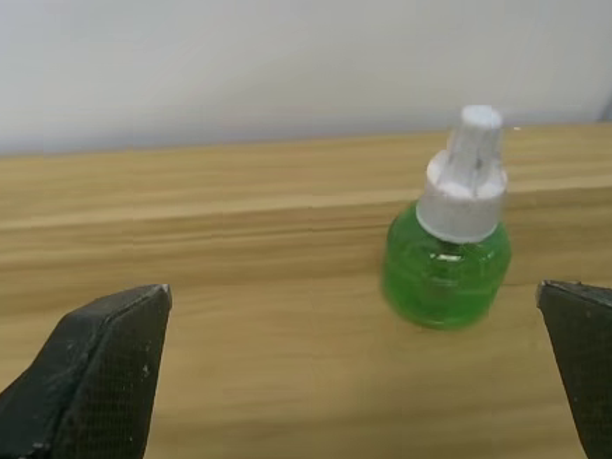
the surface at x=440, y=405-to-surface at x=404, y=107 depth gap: 0.13 m
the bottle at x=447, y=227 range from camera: 0.18 m
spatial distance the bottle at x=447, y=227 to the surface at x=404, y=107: 0.14 m
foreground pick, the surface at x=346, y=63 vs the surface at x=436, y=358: the surface at x=436, y=358
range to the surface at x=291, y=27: 0.27 m
